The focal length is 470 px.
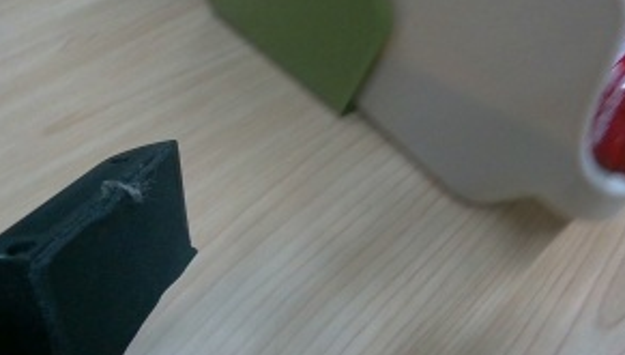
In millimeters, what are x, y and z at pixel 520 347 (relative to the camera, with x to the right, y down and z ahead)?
(69, 56, 150)

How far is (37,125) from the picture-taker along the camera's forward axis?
0.232 m

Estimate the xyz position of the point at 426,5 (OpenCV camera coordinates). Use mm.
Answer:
(35, -53, 136)

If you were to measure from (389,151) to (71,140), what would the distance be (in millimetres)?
144

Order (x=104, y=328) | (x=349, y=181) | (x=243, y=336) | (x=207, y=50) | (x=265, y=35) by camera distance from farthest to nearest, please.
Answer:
(x=207, y=50), (x=265, y=35), (x=349, y=181), (x=243, y=336), (x=104, y=328)

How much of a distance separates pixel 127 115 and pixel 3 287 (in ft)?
0.591

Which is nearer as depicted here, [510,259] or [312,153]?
[510,259]

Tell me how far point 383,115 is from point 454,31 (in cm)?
6.7

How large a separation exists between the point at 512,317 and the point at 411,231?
0.047m

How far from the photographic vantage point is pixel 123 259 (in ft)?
0.258

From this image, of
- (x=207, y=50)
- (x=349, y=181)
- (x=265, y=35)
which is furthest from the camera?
(x=207, y=50)

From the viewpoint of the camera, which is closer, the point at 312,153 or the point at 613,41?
the point at 613,41

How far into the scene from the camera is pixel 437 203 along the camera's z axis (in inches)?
7.29

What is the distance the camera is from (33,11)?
0.291 metres

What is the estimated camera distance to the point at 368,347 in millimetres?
156

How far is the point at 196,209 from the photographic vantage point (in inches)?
7.70

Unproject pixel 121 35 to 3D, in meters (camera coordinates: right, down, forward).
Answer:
(-0.106, -0.080, 0.270)

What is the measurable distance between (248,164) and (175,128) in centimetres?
4.3

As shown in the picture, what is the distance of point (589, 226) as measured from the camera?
17.1 centimetres

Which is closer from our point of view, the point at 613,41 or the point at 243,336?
the point at 613,41

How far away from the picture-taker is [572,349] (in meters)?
0.147

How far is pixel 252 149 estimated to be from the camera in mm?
211

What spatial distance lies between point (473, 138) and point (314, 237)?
0.070 meters
